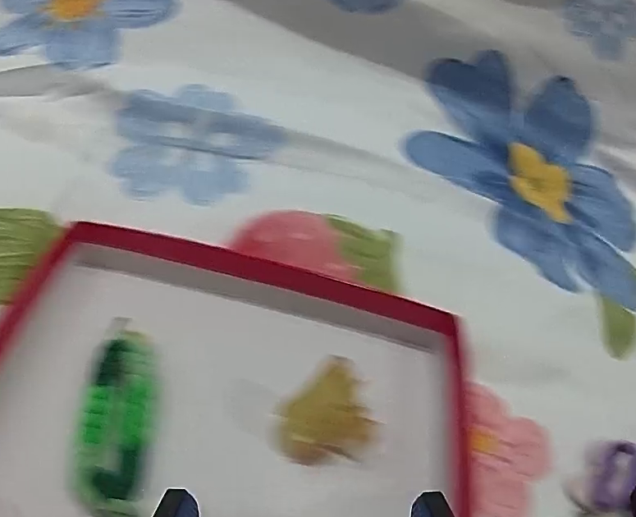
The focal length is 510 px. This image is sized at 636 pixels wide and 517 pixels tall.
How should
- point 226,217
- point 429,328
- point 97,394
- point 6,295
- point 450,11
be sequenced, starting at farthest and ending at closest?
point 450,11 → point 226,217 → point 429,328 → point 6,295 → point 97,394

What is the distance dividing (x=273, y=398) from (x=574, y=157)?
1.414 feet

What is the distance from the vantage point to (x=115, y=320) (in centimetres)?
23.4

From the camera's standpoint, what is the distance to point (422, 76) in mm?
434

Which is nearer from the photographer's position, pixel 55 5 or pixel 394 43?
pixel 55 5

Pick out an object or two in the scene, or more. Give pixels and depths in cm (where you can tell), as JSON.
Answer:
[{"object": "floral bedsheet", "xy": [244, 80], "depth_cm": 36.8}, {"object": "green beaded bracelet", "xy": [114, 437]}, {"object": "red-rimmed white tray", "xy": [442, 409], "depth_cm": 24.2}]

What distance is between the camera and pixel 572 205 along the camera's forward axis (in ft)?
1.499

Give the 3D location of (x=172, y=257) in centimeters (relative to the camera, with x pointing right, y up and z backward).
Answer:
(-7.5, 0.2, -25.8)

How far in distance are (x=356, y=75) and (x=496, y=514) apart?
346mm

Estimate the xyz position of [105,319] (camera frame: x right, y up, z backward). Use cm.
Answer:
(-10.4, -2.7, -23.2)

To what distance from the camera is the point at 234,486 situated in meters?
0.191

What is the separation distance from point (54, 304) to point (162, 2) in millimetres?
262

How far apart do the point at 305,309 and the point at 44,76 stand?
24.9 centimetres

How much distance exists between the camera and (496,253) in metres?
0.352

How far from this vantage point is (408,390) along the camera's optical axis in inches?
9.92

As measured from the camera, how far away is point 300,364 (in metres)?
0.247

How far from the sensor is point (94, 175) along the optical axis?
0.972 feet

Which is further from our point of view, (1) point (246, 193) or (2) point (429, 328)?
(1) point (246, 193)
